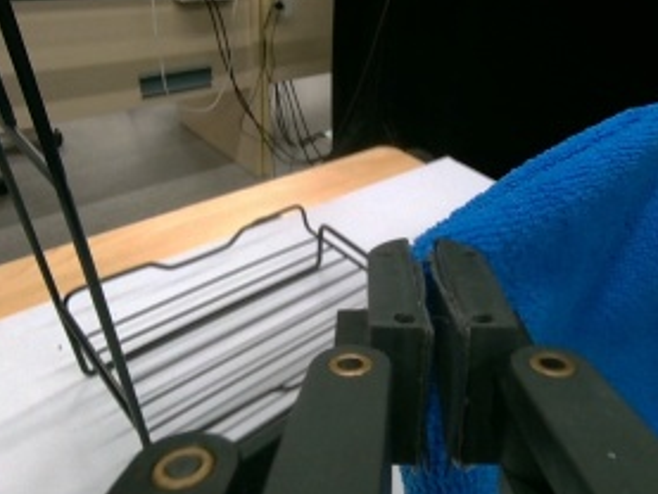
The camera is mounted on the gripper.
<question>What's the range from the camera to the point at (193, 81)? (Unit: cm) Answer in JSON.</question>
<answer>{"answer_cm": 151.6}</answer>
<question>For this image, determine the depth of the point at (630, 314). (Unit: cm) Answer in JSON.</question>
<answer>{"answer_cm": 16.2}</answer>
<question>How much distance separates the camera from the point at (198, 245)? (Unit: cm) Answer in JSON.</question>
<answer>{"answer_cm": 50.1}</answer>
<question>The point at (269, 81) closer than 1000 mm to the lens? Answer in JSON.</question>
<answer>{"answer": false}</answer>
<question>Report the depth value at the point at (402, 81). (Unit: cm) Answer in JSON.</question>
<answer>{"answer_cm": 150.2}</answer>
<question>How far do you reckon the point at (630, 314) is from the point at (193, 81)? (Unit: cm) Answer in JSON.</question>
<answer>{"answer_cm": 152.0}</answer>
